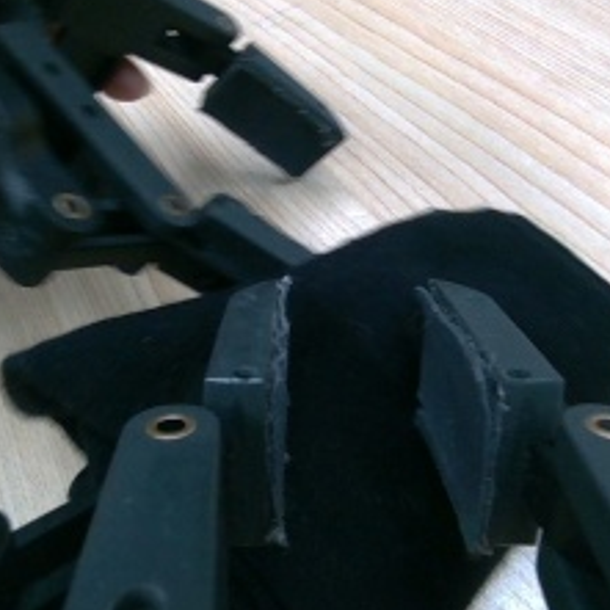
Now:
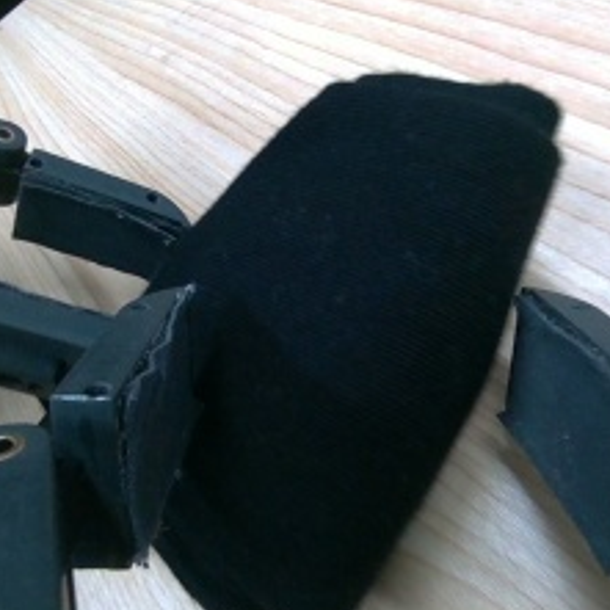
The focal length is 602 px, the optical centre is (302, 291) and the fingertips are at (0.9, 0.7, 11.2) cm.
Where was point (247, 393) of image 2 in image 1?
[330, 385]
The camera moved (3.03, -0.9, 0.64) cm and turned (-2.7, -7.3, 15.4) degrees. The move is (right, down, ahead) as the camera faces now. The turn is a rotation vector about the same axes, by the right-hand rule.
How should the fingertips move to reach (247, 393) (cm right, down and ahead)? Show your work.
Match in image 1: (330, 385)
Lens distortion: small
Corrected for the turn = (330, 385) rotated by (2.7, 7.3, -15.4) degrees = (427, 337)
Disparity in x = 427 - 247 = 180 px
Pixels from centre = 427 - 302 = 125 px
Depth = (focal length * move right - pixels from centre * move ahead) / disparity = (602 * 3.03 - 125 * 0.64) / 180 = (1824.06 - 80) / 180 = 1744.06 / 180 = 9.7 cm
Right of the camera = (x - centre x) * depth / focal length = (247 - 302) * 9.7 / 602 = -0.9 cm
Down from the camera = (y - centre y) * depth / focal length = (393 - 291) * 9.7 / 602 = 1.6 cm
Offset = (right, down, depth) - fingertips = (-0.9, 1.6, 9.7) - (0.9, 0.7, 11.2) = (-1.8, 0.9, -1.5) cm
Between the fingers? yes
